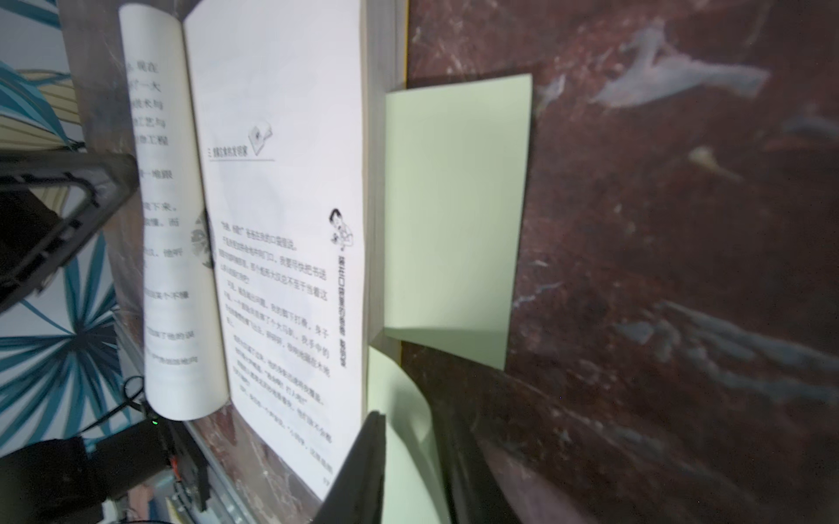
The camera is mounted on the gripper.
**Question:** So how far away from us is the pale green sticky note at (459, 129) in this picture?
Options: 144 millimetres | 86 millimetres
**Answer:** 86 millimetres

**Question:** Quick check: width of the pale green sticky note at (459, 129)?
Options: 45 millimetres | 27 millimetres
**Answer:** 45 millimetres

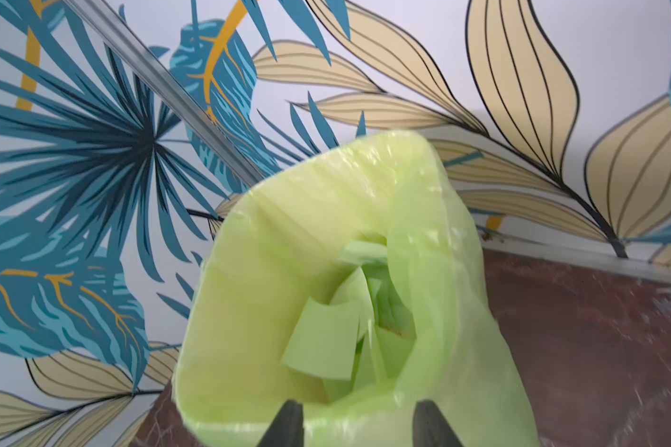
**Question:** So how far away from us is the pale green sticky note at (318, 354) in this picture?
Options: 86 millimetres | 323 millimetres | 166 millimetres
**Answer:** 323 millimetres

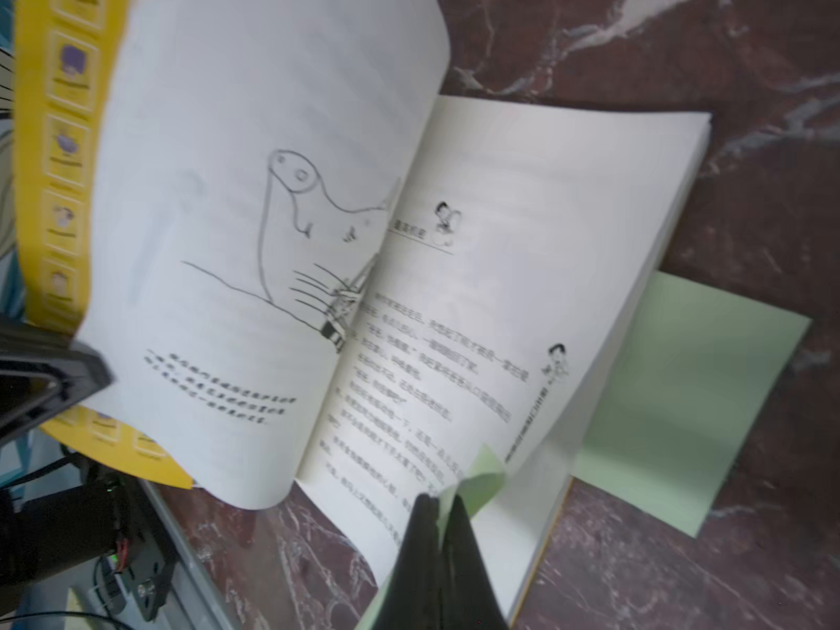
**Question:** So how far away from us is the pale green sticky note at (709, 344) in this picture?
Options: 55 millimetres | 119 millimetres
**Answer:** 119 millimetres

